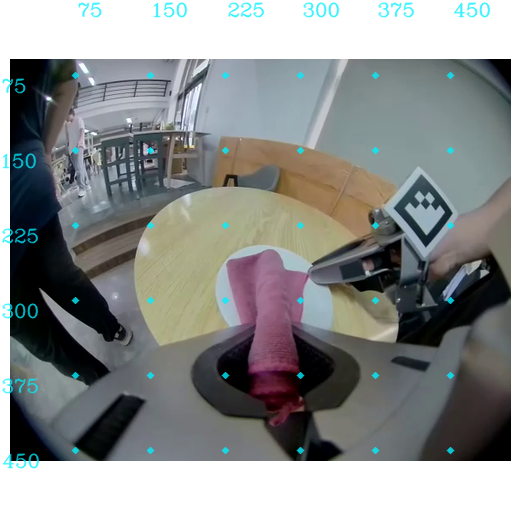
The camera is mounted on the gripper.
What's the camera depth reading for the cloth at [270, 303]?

about 10.1 cm

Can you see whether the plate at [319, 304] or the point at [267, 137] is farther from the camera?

the point at [267, 137]

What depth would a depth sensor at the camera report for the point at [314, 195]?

about 86.8 cm

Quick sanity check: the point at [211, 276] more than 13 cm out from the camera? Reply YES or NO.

YES

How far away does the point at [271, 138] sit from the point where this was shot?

about 92.5 cm

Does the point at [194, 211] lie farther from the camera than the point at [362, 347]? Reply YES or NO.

YES

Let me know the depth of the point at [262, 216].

about 31.8 cm

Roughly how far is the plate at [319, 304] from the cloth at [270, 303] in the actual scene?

about 9.5 cm

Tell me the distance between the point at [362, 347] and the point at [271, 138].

about 147.8 cm

